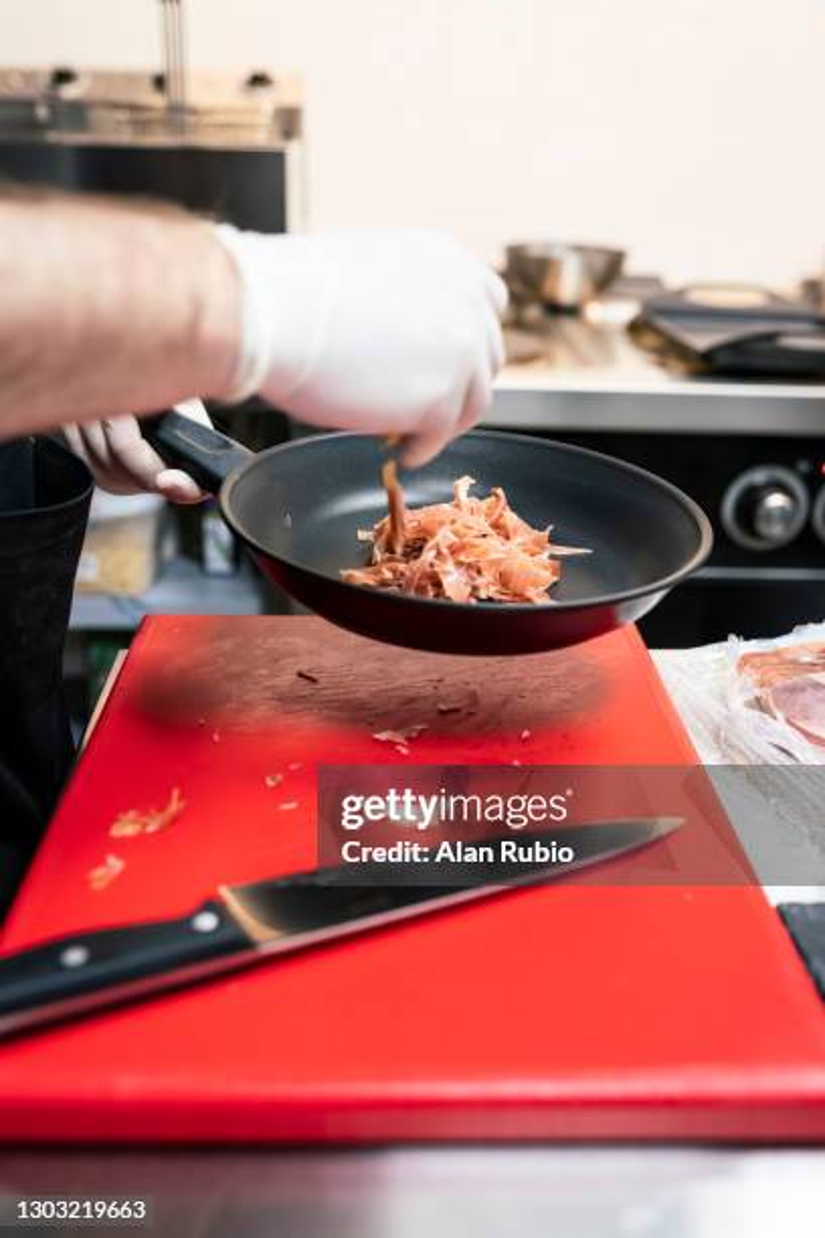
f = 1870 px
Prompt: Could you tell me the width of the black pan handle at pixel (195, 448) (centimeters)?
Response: approx. 2.6 cm

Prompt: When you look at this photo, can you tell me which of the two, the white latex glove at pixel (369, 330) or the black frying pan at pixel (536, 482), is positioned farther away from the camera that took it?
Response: the black frying pan

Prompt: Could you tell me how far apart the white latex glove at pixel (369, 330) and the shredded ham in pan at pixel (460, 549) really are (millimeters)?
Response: approx. 178 mm

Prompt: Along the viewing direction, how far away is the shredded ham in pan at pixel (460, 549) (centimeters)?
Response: approx. 105.7 cm

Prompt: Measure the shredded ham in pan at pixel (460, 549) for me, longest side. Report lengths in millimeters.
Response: approx. 129 mm

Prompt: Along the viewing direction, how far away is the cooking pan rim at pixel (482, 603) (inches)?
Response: approx. 36.3 in

